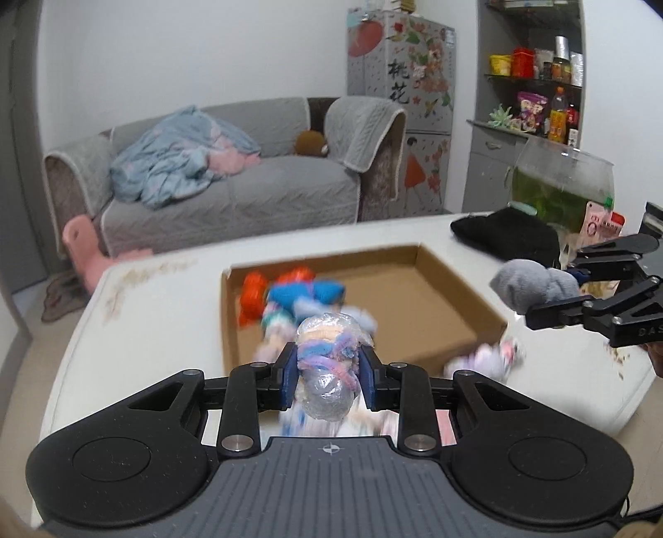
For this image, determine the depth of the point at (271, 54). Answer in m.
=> 1.46
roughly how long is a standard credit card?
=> About 8.6 cm
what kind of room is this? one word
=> Living room, or in one word: lounge
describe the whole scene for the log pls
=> A black two-jaw gripper in the foreground is holding a bundle in clear plastic with pastel colours showing, over a white table with an open cardboard box and several soft-looking bundles. A second gripper on the right holds a grey fabric bundle near a black cloth and a glass tank with green contents. Behind the table are a covered sofa with a crumpled blue blanket, a patterned fridge-like cabinet and shelves of bottles and packets.
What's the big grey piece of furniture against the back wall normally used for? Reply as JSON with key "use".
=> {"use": "sitting or lounging"}
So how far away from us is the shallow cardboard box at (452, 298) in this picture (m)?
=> 0.43
